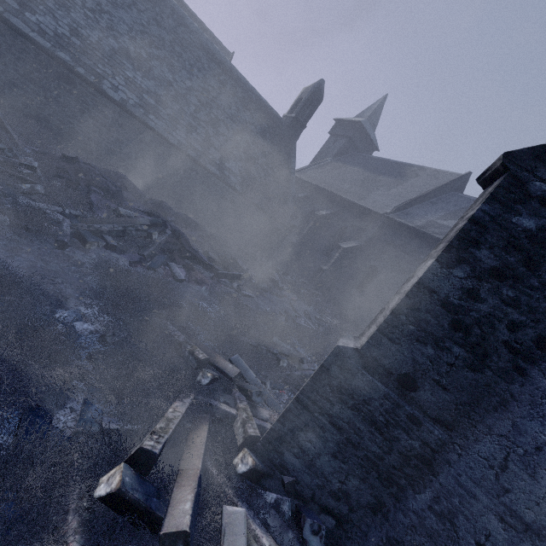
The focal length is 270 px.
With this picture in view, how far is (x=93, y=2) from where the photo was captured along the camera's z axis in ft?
38.2

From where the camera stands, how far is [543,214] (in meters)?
2.56

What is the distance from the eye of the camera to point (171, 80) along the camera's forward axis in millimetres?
13742

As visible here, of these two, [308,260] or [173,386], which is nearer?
[173,386]

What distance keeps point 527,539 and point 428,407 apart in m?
1.06

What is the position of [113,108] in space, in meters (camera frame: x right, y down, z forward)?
(-6.75, -6.93, 11.52)

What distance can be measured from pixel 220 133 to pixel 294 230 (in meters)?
11.0

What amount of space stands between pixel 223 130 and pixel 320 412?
16.2 metres

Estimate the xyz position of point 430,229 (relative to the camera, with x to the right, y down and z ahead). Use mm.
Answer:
(9220, -2574, 15992)

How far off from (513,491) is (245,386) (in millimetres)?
3267

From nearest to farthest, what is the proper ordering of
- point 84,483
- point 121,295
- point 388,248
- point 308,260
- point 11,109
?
point 84,483
point 121,295
point 11,109
point 388,248
point 308,260

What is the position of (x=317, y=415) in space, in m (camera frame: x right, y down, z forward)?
(0.51, 1.62, 3.12)

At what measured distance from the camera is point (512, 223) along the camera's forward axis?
263 centimetres

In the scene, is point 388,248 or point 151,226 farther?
point 388,248

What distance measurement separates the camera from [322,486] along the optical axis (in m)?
3.10

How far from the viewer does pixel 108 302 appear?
4.55m

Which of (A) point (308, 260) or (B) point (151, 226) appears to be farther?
(A) point (308, 260)

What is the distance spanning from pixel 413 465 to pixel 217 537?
6.73ft

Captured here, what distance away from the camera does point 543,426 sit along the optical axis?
7.68 feet

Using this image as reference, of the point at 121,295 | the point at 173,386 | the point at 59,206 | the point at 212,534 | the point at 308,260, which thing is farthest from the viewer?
the point at 308,260

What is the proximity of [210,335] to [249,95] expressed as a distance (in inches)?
730

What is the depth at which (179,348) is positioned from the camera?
448 cm

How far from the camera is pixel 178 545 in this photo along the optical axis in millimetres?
2031
